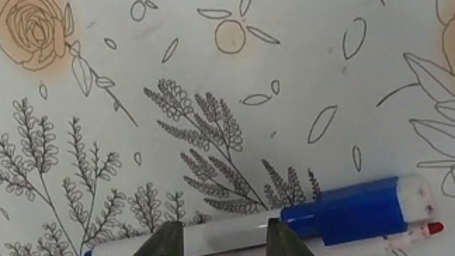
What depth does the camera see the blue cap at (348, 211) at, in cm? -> about 14.7 centimetres
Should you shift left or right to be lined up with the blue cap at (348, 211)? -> right
